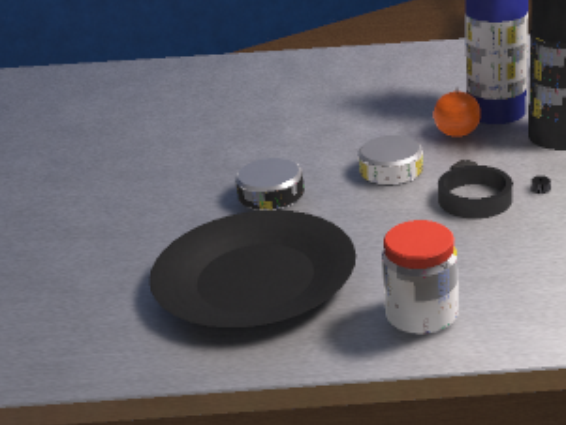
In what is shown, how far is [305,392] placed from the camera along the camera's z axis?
2.825ft

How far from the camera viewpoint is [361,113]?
136.1cm

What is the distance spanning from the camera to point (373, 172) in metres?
1.16

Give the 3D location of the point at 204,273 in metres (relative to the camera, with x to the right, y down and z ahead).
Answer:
(-0.087, 0.068, 1.031)

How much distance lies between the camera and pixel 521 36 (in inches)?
48.20

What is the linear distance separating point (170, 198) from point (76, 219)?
0.387 feet

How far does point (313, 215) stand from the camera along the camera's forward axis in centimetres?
107.8

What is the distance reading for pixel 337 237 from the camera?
1035 mm

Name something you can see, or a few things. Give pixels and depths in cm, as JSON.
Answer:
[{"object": "can", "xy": [269, 185], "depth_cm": 112.6}]

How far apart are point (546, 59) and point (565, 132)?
0.11 m

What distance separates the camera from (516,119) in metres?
1.28

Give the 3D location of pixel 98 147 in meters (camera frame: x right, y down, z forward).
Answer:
(-0.265, -0.095, 1.353)

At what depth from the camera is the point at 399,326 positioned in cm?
89.7
